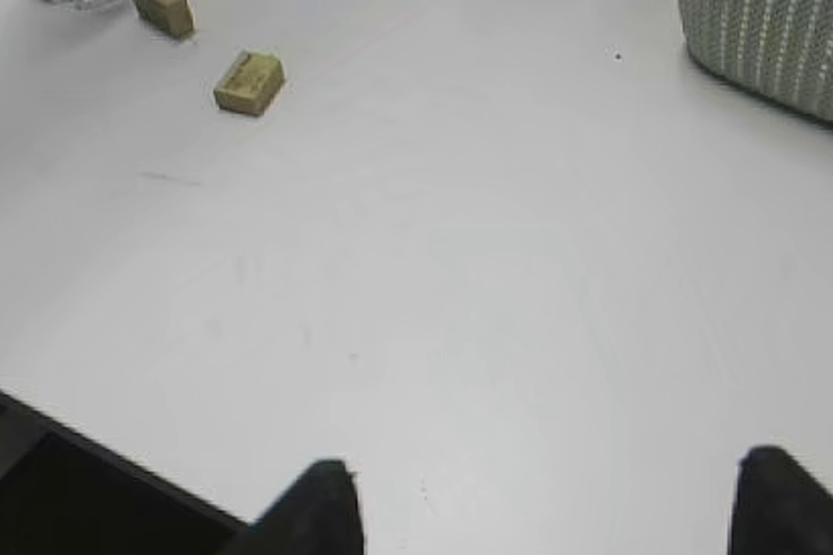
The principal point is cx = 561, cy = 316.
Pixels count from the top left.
Input: Assuming camera axes x right, y down, z forward, what's the position vector of the small yellowish eraser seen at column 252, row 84 with respect to the gripper fingertips, in cm?
Output: (-14.7, -13.7, 35.9)
